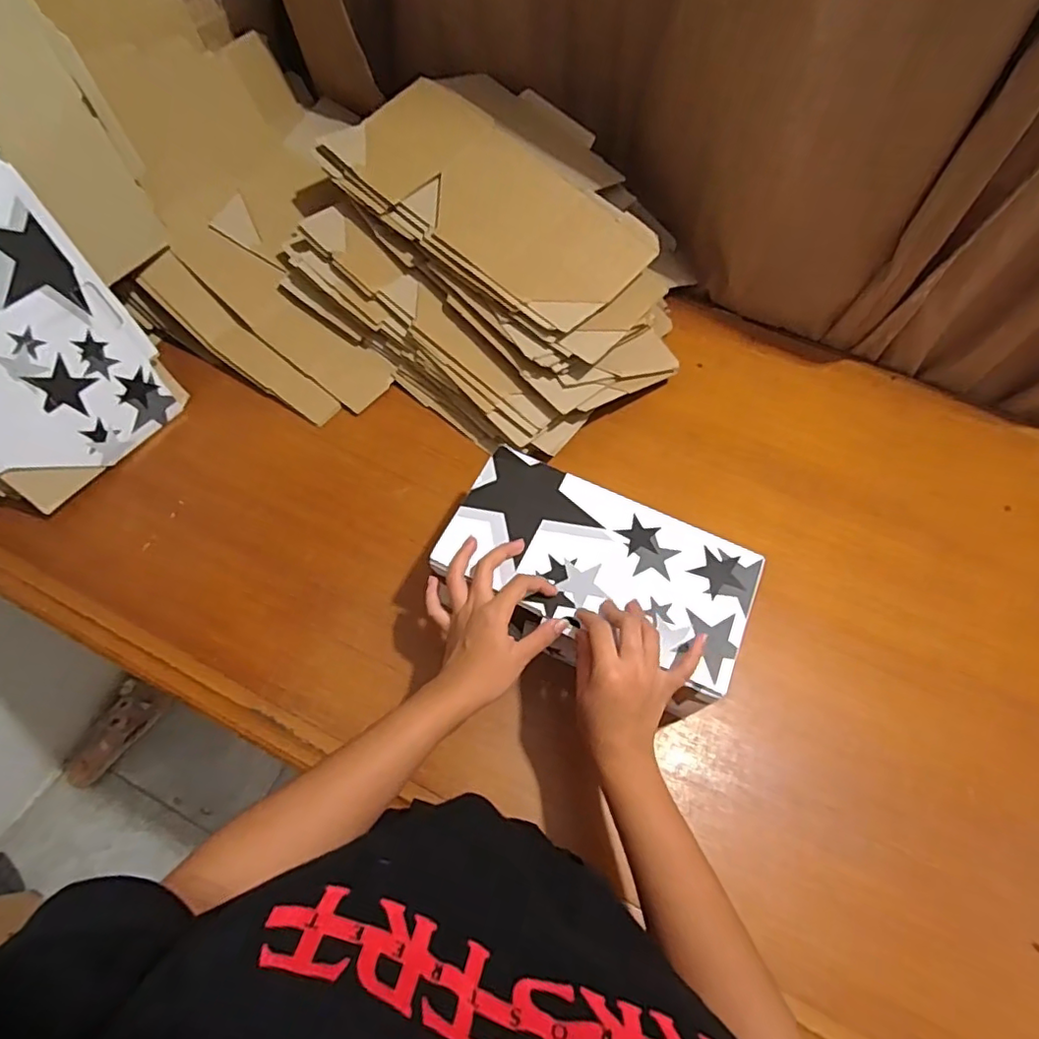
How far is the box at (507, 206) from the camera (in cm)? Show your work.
Endpoints: (369, 116), (618, 294)
Real span ≈ 37.2 cm
Span in the image = sqrt((618 - 369)^2 + (294 - 116)^2) = 306 px
Focal length ≈ 580 px
Depth = focal length * real span / span in the image = 580 * 37.2 / 306 = 70.5 cm
